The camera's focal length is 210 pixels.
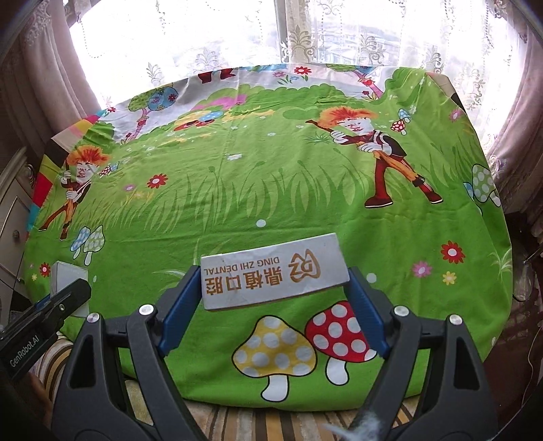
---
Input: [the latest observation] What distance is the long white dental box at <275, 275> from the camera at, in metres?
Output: 0.10m
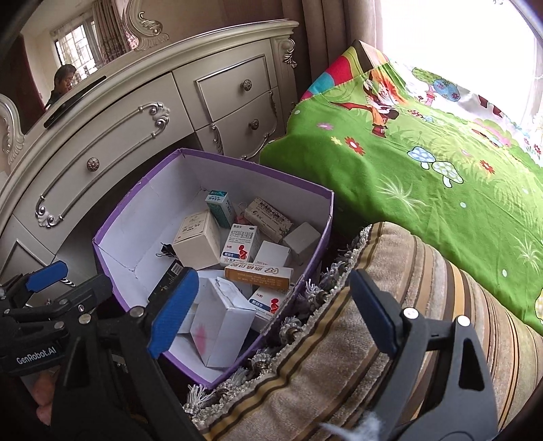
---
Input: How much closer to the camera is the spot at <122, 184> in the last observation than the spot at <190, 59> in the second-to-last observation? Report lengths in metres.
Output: 0.09m
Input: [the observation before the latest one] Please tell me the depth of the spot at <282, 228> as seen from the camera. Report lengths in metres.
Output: 0.21m
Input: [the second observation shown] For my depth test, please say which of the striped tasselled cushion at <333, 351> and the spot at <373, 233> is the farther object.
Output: the spot at <373, 233>
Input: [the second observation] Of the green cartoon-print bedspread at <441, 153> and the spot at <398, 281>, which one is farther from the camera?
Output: the green cartoon-print bedspread at <441, 153>
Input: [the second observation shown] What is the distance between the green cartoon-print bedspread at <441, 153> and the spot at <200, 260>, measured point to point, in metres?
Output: 0.42m
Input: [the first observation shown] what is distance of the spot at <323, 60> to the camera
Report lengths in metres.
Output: 0.45m
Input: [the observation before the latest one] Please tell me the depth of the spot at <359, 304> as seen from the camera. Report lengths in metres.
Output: 0.09m
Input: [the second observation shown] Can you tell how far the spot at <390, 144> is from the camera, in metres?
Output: 0.28m
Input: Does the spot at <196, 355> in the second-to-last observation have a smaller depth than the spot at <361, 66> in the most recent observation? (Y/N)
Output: Y
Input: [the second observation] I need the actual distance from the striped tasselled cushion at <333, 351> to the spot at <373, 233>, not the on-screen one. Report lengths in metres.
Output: 0.12m
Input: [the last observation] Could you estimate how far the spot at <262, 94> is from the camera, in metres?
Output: 0.49m
